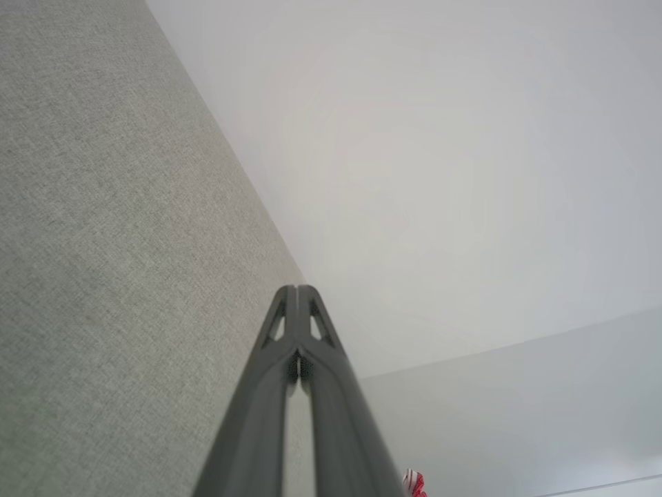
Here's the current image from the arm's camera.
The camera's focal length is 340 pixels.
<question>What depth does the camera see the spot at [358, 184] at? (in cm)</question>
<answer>61.0 cm</answer>
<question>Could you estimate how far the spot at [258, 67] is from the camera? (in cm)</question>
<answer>50.8 cm</answer>
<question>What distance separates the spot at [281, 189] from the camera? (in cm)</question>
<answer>62.2 cm</answer>
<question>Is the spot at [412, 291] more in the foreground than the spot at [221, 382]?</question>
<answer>no</answer>
